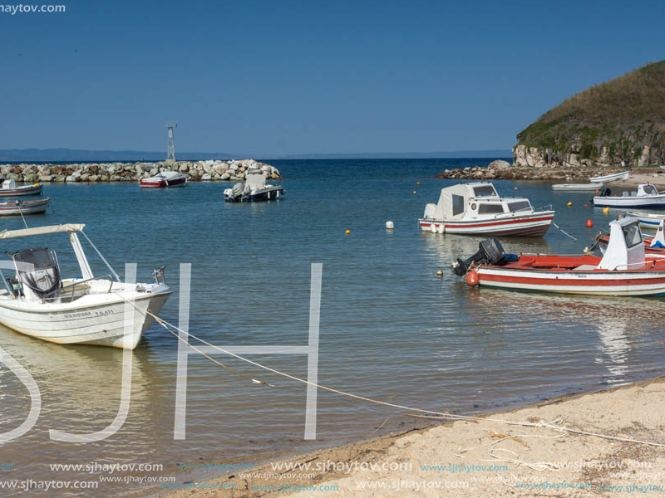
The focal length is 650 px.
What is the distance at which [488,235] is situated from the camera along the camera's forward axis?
3238 centimetres

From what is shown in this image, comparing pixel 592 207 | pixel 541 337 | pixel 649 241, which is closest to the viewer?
pixel 541 337

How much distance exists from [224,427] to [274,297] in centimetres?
932

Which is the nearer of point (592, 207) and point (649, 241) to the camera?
point (649, 241)

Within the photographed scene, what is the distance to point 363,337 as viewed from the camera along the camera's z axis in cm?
1487

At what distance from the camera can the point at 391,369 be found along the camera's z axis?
41.2 feet

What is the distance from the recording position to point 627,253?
60.4ft

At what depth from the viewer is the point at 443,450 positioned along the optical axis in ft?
28.3

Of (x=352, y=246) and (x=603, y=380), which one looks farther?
(x=352, y=246)

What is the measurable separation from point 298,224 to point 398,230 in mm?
7323

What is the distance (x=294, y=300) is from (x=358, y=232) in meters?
17.4

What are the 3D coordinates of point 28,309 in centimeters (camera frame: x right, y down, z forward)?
(-654, 130, 1395)

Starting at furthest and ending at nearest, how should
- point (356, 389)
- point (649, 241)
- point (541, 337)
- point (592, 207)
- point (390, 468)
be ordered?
point (592, 207) → point (649, 241) → point (541, 337) → point (356, 389) → point (390, 468)

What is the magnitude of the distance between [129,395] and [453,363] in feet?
20.3

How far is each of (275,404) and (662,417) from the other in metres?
5.88

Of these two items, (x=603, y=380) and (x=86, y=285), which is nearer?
(x=603, y=380)

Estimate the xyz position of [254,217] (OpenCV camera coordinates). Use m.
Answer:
(-5.64, -2.32, 47.19)

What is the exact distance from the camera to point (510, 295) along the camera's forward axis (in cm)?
1922

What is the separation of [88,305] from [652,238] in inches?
757

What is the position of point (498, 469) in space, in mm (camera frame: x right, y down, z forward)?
(2019, 2689, 7961)

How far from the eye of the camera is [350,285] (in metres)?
21.0

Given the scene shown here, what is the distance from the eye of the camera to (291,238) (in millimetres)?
33853

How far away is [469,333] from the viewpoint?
1539 centimetres
